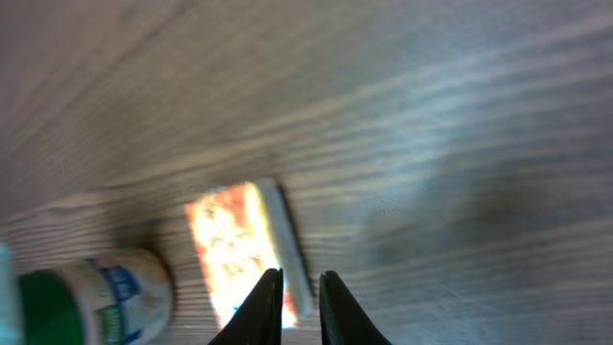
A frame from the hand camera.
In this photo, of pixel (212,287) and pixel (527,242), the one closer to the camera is pixel (527,242).
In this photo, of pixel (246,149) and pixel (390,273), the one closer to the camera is pixel (390,273).
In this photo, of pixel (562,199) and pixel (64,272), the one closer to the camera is pixel (562,199).
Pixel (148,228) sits 226mm from the camera.
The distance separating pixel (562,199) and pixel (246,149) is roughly 155mm.
